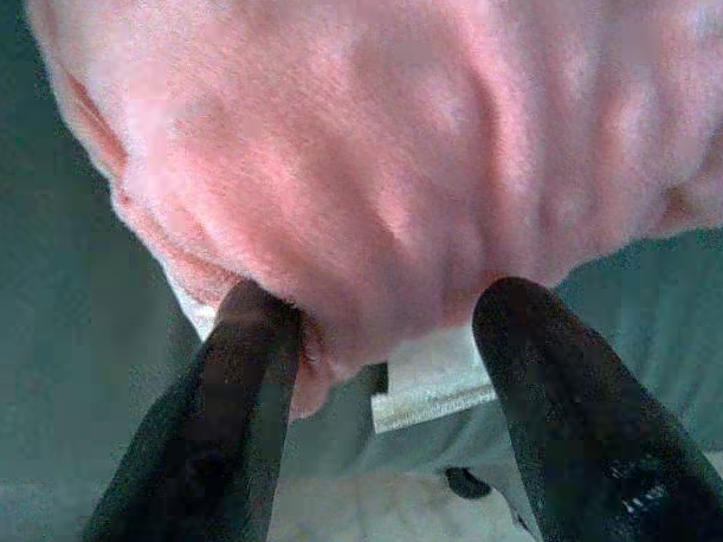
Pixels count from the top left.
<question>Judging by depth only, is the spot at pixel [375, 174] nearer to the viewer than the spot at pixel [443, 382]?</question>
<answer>Yes.</answer>
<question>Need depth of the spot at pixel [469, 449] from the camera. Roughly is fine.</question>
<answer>About 19 centimetres.</answer>
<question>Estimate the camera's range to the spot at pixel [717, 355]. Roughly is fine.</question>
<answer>About 19 centimetres.</answer>
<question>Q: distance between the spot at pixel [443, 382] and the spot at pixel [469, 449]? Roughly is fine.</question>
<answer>About 5 centimetres.</answer>
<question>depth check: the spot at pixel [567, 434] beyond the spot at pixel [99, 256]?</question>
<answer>No.</answer>
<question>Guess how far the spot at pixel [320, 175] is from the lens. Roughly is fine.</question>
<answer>About 7 centimetres.</answer>
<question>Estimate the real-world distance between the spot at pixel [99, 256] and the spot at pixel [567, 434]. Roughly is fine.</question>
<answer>About 11 centimetres.</answer>
